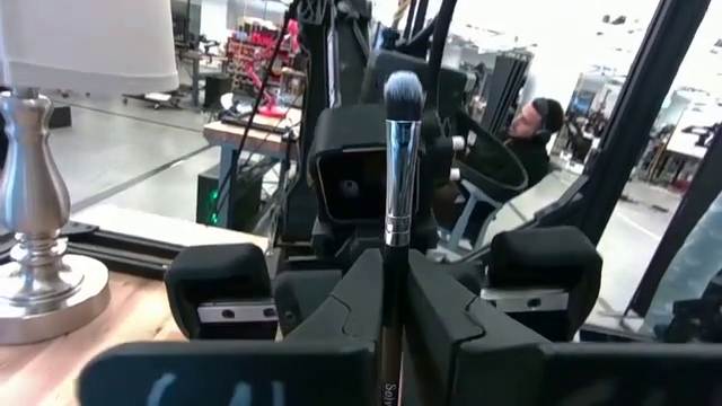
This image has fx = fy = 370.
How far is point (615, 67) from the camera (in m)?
4.373
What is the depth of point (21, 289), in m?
0.388
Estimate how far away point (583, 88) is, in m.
4.484
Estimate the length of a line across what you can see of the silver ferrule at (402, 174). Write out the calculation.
Real size ≈ 3.2 cm
Edges: (401, 246), (403, 121)
Size in the image = √((403 − 401)² + (246 − 121)²) = 125 px
